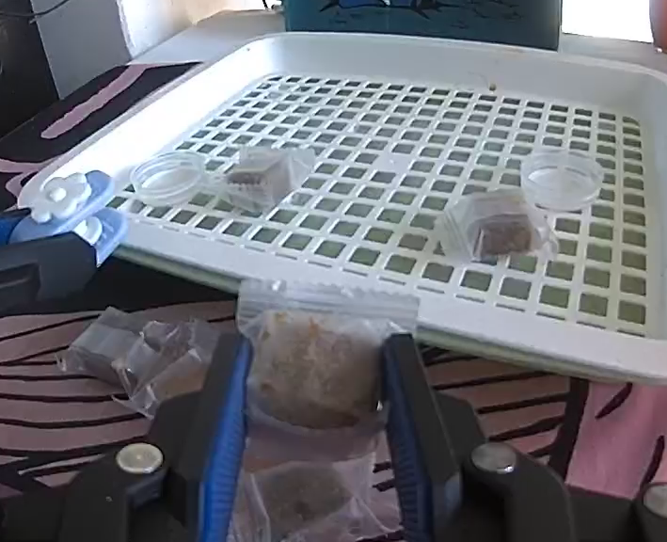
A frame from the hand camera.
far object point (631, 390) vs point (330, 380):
point (631, 390)
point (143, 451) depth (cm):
8
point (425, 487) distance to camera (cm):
8
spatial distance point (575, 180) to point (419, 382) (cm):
20
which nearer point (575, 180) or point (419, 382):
point (419, 382)
